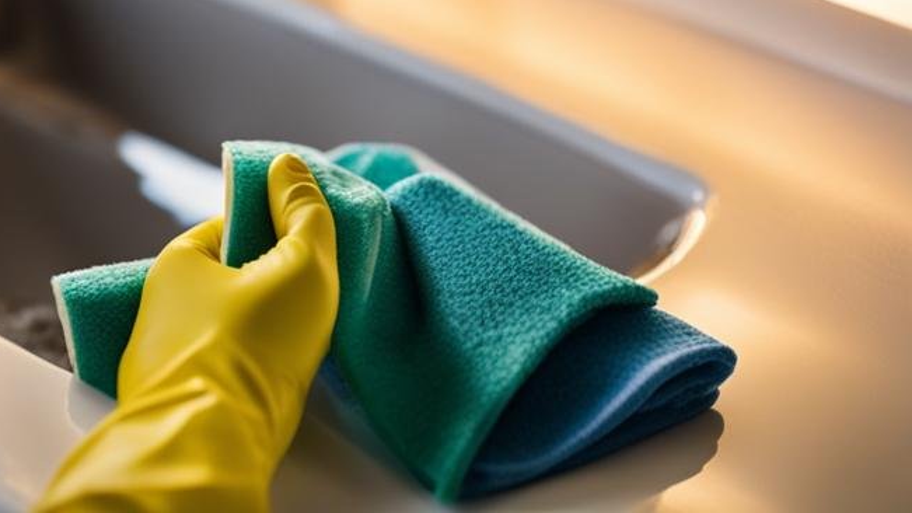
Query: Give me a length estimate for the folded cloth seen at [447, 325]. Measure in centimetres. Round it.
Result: 21 centimetres
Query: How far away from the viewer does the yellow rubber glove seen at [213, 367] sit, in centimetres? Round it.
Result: 82 centimetres
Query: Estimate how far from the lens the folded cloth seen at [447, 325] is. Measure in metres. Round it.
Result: 0.86 metres
